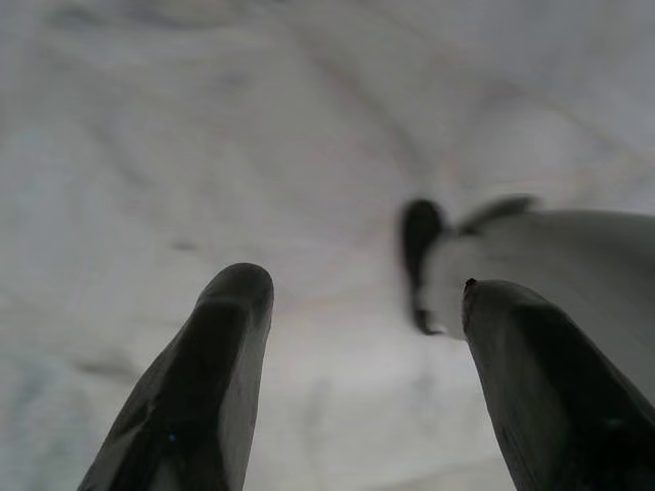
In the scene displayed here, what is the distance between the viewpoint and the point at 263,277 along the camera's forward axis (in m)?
0.101

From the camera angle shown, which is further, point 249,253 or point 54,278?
point 54,278

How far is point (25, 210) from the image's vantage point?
0.694 metres

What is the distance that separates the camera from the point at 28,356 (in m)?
0.724

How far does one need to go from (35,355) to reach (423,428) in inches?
26.30

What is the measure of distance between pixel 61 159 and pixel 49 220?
0.105 meters

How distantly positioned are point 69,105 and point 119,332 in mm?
381

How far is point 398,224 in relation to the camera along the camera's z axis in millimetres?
594

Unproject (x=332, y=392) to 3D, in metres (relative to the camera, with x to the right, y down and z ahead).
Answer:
(0.002, 0.224, 0.632)

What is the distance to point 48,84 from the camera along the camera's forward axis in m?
0.672

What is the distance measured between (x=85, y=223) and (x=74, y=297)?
0.129 m

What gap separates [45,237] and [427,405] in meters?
0.676

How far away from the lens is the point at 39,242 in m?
0.697

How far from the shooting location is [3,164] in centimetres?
69.0

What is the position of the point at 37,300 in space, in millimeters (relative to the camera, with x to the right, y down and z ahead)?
(-504, 95, 710)

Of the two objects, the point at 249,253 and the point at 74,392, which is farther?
the point at 74,392

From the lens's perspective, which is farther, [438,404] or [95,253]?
[95,253]

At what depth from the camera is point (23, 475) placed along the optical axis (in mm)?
752

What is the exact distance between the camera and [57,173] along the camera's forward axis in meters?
0.682

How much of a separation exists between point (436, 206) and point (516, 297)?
0.516 meters

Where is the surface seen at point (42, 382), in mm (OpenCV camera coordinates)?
(-507, 241, 727)
